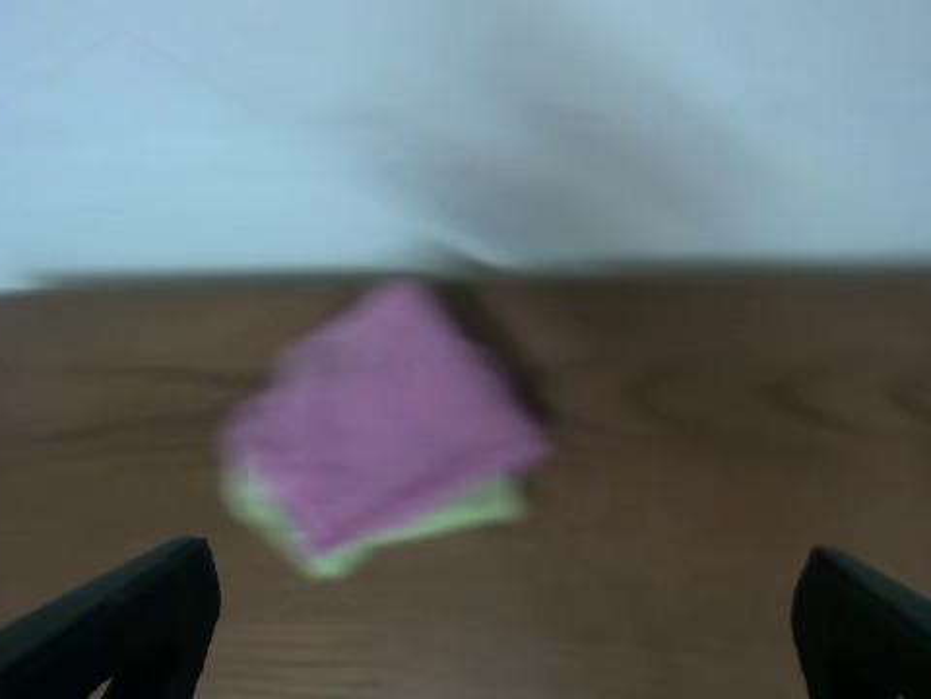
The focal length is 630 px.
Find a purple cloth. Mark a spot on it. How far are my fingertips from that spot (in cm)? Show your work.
Where the fingertips would meet: pixel (494, 573), depth ≈ 9.5 cm
Purple cloth: pixel (386, 424), depth ≈ 38.0 cm
Forward = object depth − fingertip depth = 38.0 − 9.5 = 28.5 cm
Right of the fingertips ≈ -6.8 cm
Down from the fingertips ≈ 1.1 cm
Distance = √(forward² + right² + down²) = √(28.5² + (-6.8)² + 1.1²) = 29.3 cm
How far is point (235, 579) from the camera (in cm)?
46.5
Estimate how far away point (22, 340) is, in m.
0.560
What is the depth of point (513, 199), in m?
0.504
